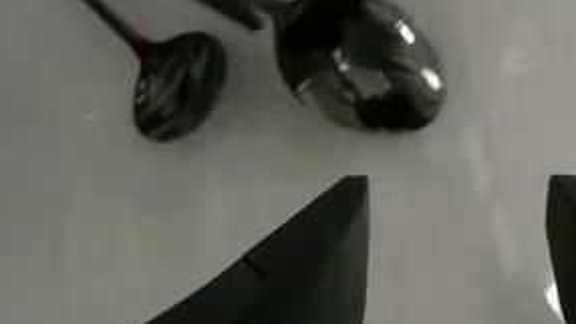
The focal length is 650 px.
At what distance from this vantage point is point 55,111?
0.842 ft

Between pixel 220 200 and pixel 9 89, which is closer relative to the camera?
pixel 220 200

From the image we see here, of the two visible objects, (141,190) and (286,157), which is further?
(141,190)

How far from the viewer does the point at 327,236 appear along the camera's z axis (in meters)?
0.081

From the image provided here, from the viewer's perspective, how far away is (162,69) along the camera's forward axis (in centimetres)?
22.4

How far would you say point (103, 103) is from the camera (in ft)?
0.806

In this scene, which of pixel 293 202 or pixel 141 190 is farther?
pixel 141 190

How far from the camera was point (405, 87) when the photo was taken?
177mm

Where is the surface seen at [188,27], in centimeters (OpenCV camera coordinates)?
(-3.4, -4.7, 23.5)

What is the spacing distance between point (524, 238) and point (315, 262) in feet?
0.332

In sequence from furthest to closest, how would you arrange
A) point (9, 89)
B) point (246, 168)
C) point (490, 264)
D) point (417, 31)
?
point (9, 89), point (246, 168), point (417, 31), point (490, 264)

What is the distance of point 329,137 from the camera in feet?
0.639

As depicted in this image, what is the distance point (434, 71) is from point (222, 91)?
73mm

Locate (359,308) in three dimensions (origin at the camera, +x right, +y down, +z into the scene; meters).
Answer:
(0.010, 0.020, 0.093)

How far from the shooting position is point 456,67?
0.589 feet

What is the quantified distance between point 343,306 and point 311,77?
116mm

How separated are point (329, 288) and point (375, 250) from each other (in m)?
0.111

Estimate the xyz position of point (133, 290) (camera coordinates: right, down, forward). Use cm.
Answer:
(-4.5, 3.9, 21.6)

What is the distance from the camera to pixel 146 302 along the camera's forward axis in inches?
8.37

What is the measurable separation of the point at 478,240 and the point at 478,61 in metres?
0.050

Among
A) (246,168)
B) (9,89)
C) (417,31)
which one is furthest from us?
(9,89)

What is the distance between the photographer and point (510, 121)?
16.7 centimetres

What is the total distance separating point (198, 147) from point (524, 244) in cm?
10.8
